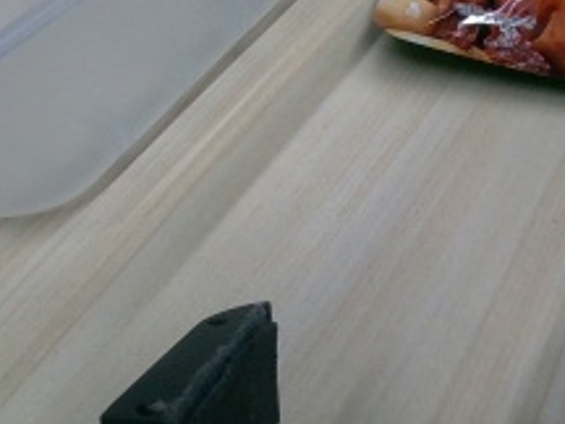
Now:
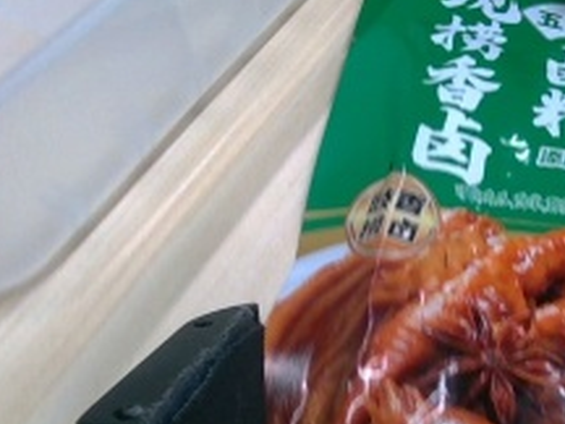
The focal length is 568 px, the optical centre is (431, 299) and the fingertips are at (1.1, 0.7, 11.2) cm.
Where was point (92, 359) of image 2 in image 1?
[132, 280]
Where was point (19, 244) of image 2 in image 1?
[66, 164]
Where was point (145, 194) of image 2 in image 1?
[184, 129]
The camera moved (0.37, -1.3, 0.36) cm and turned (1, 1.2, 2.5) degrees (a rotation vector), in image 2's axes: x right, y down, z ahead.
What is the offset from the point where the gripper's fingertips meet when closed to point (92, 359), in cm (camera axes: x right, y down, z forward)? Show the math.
Match in image 1: (132, 280)
Lens distortion: small
Without the rotation = (132, 280) rotated by (-1, -1.2, -2.5) degrees = (116, 303)
Shift in y = 303 − 359 = -56 px
Pixels from centre = 303 − 299 = 4 px
Depth = (focal length × move down − pixels from centre × move ahead) / shift = (568 × (-1.3) − 4 × 0.36) / (-56) = (-738.4 − 1.44) / (-56) = -739.84 / (-56) = 13.2 cm
Right of the camera = (x − centre x) × depth / focal length = (92 − 431) × 13.2 / 568 = -7.9 cm
Down from the camera = (y − centre y) × depth / focal length = (359 − 299) × 13.2 / 568 = 1.4 cm
Offset = (right, down, depth) − fingertips = (-7.9, 1.4, 13.2) − (1.1, 0.7, 11.2) = (-9.0, 0.7, 2.0) cm
Between the fingers? no
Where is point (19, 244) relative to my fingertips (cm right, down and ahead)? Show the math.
Match in image 1: (66, 164)
Lens distortion: small
Without the rotation = (66, 164) rotated by (-1, -1.2, -2.5) degrees = (45, 189)
Shift in y = 189 − 244 = -55 px
Pixels from centre = 189 − 299 = -110 px
Depth = (focal length × move down − pixels from centre × move ahead) / shift = (568 × (-1.3) − (-110) × 0.36) / (-55) = (-738.4 − (-39.6)) / (-55) = -698.8 / (-55) = 12.7 cm
Right of the camera = (x − centre x) × depth / focal length = (19 − 431) × 12.7 / 568 = -9.2 cm
Down from the camera = (y − centre y) × depth / focal length = (244 − 299) × 12.7 / 568 = -1.2 cm
Offset = (right, down, depth) − fingertips = (-9.2, -1.2, 12.7) − (1.1, 0.7, 11.2) = (-10.3, -1.9, 1.5) cm
Between the fingers? no
